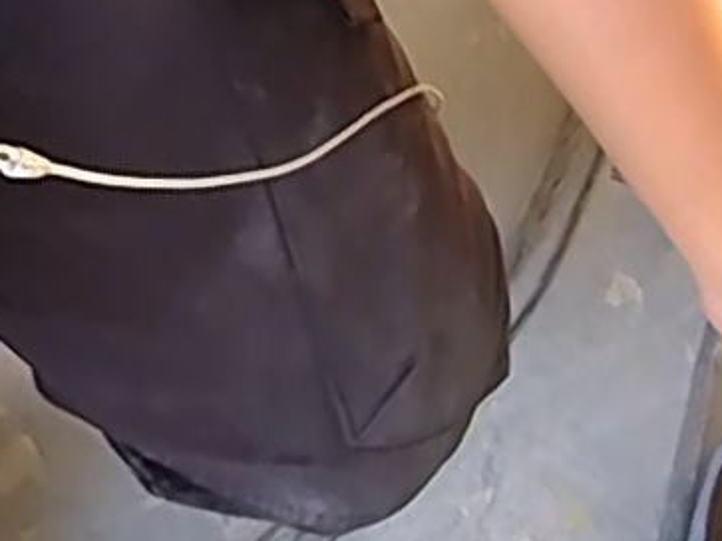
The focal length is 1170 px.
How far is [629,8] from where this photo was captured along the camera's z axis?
38.7 cm

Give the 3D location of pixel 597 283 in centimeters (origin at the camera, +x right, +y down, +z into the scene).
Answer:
(13.4, 0.7, 65.2)

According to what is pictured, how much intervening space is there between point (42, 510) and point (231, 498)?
0.866 feet

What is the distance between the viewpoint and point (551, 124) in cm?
66.9

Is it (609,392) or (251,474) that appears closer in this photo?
(251,474)

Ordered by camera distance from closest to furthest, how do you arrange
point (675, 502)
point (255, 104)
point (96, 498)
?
1. point (255, 104)
2. point (675, 502)
3. point (96, 498)

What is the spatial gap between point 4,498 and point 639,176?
1.353 ft

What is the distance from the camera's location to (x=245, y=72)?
15.04 inches

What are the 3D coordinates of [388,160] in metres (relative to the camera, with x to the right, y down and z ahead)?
(0.010, -0.038, 0.406)

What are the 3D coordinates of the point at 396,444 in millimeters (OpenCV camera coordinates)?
(13, 60, 404)

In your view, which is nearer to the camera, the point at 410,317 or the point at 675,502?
the point at 410,317

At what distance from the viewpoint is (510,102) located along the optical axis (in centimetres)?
67.9

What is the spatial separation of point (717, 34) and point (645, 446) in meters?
0.29

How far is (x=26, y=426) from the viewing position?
67.7cm

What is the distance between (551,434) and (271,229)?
301 mm

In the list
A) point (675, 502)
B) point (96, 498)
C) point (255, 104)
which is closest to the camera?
point (255, 104)

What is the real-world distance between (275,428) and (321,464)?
0.02m

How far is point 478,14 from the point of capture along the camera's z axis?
694 mm

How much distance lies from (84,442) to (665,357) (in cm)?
32.6

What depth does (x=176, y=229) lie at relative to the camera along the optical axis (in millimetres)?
384

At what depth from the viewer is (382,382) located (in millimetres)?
396

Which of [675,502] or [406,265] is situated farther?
[675,502]

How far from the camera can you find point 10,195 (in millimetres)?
388
